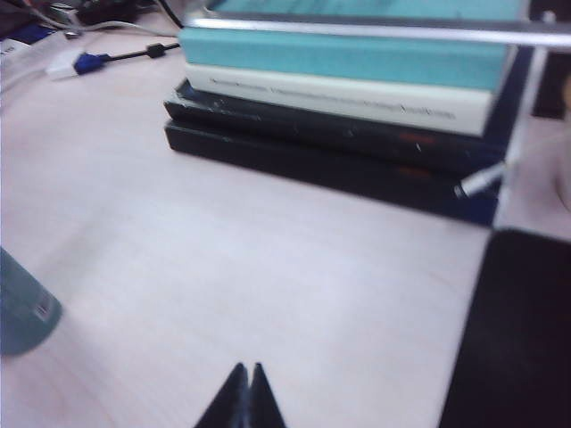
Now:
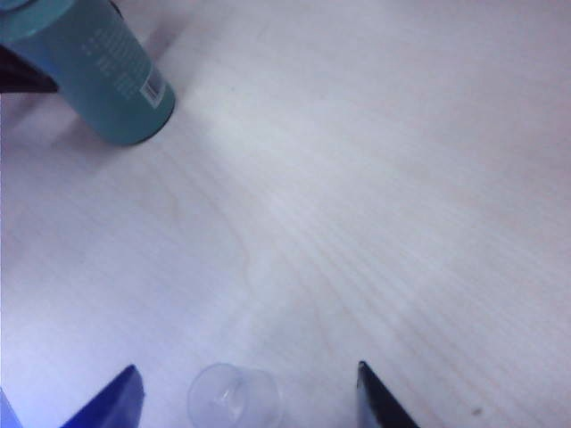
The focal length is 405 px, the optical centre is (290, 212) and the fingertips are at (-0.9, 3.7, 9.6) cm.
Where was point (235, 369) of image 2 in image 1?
out of view
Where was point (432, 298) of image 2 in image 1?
out of view
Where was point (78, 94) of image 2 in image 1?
out of view
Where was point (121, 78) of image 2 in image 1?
[18, 306]
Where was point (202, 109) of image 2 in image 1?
[86, 316]
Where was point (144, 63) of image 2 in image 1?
[36, 291]
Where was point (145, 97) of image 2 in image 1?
[37, 315]
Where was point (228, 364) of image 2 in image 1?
out of view
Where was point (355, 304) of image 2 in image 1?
out of view
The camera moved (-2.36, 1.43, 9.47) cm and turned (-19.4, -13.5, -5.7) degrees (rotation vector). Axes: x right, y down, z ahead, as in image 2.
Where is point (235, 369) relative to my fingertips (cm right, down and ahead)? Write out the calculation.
Match in image 1: out of view, so can't triangulate
Depth ~ 14.6 cm
Right of the camera = (x - centre x) * depth / focal length = (235 - 290) * 14.6 / 405 = -2.0 cm
Down from the camera = (y - centre y) * depth / focal length = (369 - 212) * 14.6 / 405 = 5.7 cm
From the fingertips = (right, down, depth) - fingertips = (-2.0, 5.7, 14.6) - (-0.9, 3.7, 9.6) = (-1.1, 2.0, 5.0) cm
If I closed now, would that point be between the fingertips? no
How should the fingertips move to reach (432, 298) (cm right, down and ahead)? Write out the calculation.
Match in image 1: out of view, so can't triangulate
Depth ~ 13.7 cm
Right of the camera = (x - centre x) * depth / focal length = (432 - 290) * 13.7 / 405 = 4.8 cm
Down from the camera = (y - centre y) * depth / focal length = (298 - 212) * 13.7 / 405 = 2.9 cm
From the fingertips = (right, down, depth) - fingertips = (4.8, 2.9, 13.7) - (-0.9, 3.7, 9.6) = (5.7, -0.8, 4.1) cm
If I closed now, would that point be between the fingertips? no
